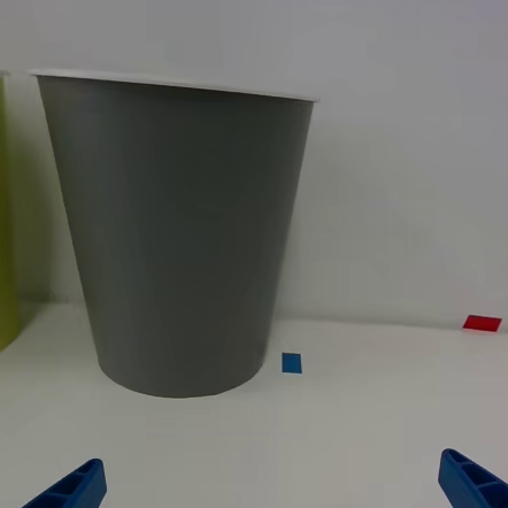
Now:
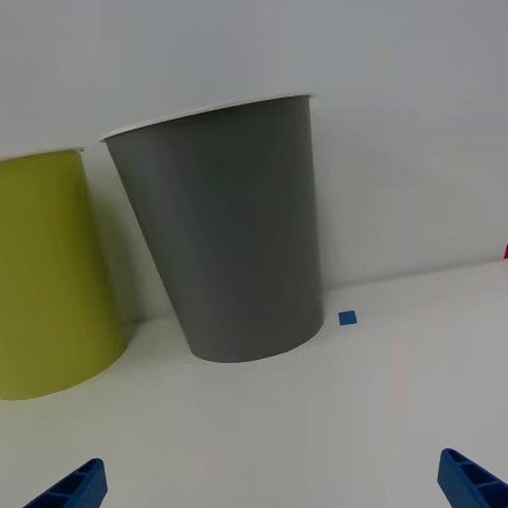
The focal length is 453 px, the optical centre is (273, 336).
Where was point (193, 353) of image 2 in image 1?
[101, 368]
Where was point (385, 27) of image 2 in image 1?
[413, 45]
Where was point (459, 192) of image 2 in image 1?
[438, 249]
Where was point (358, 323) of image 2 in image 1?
[302, 372]
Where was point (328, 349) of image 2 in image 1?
[264, 405]
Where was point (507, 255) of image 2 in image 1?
[467, 325]
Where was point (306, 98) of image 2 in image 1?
[312, 104]
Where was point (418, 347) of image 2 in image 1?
[367, 428]
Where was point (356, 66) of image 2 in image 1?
[370, 79]
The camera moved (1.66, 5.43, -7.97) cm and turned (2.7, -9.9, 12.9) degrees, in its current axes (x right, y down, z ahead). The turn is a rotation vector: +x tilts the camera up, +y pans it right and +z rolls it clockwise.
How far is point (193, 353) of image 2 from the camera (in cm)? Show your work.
In image 1: (101, 368)
Lens distortion: small
With the camera's turn undone = (101, 368) rotated by (-2.7, 9.9, -12.9) degrees = (198, 415)
Parallax in y = 415 - 353 = 62 px
Pixels from centre = 415 - 336 = 79 px
Depth = (focal length · move down - pixels from centre · move ahead) / parallax = (453 · 5.43 - 79 · (-7.97)) / 62 = (2459.79 - (-629.63)) / 62 = 3089.42 / 62 = 49.8 cm
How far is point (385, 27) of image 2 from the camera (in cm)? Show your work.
In image 1: (413, 45)
Lens distortion: too large to triangulate
Depth by eye ≈ 48.2 cm
